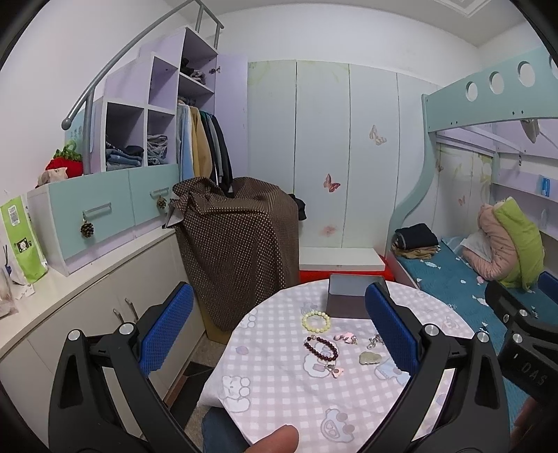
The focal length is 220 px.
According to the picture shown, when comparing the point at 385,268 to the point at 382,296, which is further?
the point at 385,268

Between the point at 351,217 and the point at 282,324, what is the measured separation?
127.7 cm

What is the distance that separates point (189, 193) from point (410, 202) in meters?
1.521

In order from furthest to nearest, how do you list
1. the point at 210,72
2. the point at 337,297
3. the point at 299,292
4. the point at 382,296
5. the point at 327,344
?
the point at 210,72, the point at 299,292, the point at 337,297, the point at 327,344, the point at 382,296

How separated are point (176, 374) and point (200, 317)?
0.386 meters

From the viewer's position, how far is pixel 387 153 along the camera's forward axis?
4.544ft

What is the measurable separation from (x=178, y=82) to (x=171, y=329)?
1271 millimetres

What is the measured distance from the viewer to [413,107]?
1236 mm

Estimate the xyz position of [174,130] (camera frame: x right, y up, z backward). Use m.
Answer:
(-0.558, 0.503, -0.967)

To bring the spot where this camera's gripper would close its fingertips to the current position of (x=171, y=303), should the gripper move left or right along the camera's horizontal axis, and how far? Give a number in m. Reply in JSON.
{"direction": "left", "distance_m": 0.050}

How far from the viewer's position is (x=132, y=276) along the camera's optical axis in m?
0.621

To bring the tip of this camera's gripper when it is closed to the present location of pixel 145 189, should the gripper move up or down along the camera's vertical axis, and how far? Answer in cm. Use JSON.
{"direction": "up", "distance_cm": 18.8}

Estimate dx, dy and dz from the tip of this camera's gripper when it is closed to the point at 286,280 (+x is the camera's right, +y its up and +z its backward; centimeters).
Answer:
(3.3, -21.2, -79.4)

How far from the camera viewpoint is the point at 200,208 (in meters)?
0.913

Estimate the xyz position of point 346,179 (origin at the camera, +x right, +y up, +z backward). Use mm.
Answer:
(487, 327, -1491)

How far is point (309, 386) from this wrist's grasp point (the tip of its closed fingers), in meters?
0.282

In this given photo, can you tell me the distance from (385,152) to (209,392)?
165.6 centimetres

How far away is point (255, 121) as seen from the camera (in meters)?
1.446

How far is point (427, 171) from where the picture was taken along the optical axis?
134.4 centimetres

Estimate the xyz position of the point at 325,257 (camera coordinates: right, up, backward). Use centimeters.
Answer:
(32.6, -23.3, -148.3)

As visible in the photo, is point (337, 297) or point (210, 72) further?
point (210, 72)

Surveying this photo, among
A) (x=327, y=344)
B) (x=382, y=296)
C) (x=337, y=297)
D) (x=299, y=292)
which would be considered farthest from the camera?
(x=299, y=292)

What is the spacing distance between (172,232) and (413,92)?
1.902 meters

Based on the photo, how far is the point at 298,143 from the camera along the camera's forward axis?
1462 millimetres

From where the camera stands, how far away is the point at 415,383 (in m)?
0.040

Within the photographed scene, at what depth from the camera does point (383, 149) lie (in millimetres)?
1385

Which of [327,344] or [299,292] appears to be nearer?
[327,344]
